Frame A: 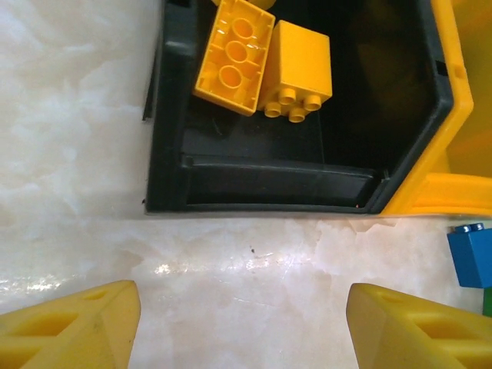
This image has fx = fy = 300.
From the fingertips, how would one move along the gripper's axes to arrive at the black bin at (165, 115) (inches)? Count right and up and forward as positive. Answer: (-1.0, +2.0, +1.0)
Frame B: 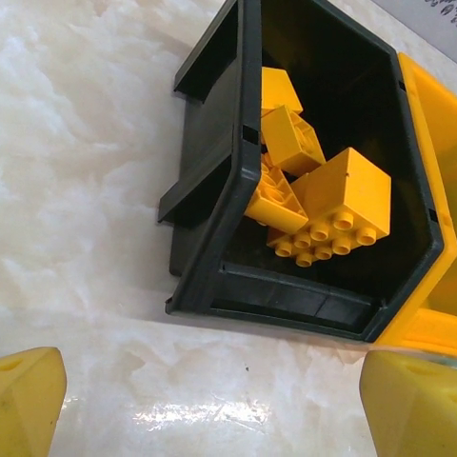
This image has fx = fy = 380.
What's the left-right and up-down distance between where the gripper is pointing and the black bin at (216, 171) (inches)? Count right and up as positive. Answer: (+0.0, +1.1)
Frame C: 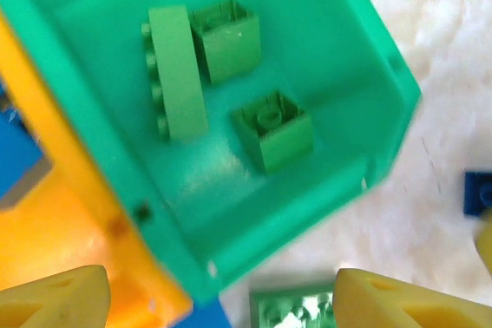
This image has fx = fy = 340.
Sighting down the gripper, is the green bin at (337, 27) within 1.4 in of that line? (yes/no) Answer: No.
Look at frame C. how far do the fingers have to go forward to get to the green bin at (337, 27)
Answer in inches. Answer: 3.3
